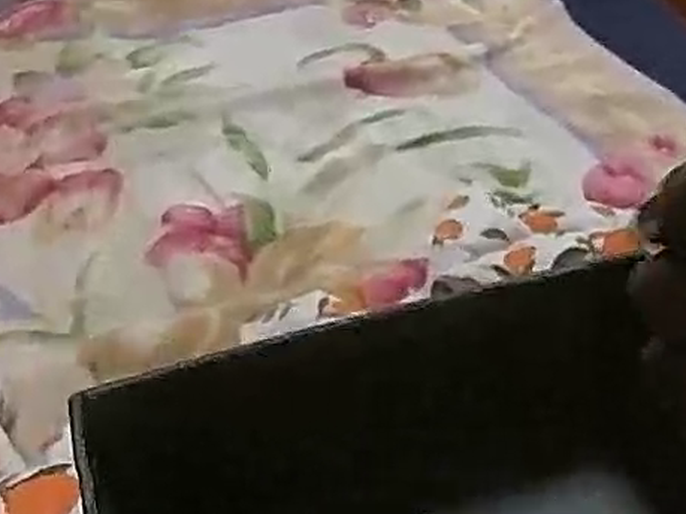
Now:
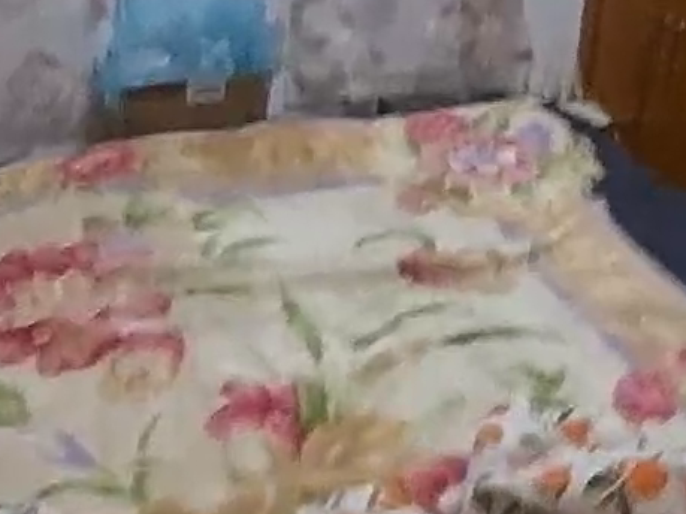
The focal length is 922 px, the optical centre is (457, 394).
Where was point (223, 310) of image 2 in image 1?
[162, 141]
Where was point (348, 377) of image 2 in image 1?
[297, 191]
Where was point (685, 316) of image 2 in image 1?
[655, 105]
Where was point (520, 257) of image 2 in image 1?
[476, 59]
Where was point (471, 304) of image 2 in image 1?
[425, 107]
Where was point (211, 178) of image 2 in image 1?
[146, 17]
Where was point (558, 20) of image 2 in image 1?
out of view
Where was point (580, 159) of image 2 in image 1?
out of view
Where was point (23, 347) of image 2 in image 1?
out of view
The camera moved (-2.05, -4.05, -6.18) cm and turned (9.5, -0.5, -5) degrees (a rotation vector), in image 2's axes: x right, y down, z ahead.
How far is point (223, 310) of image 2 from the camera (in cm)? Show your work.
Match in image 1: (162, 141)
Lens distortion: too large to triangulate
Depth by eye ≈ 96.6 cm
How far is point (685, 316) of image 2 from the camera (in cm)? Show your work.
Match in image 1: (655, 105)
Lens distortion: too large to triangulate
Depth by eye ≈ 104.5 cm
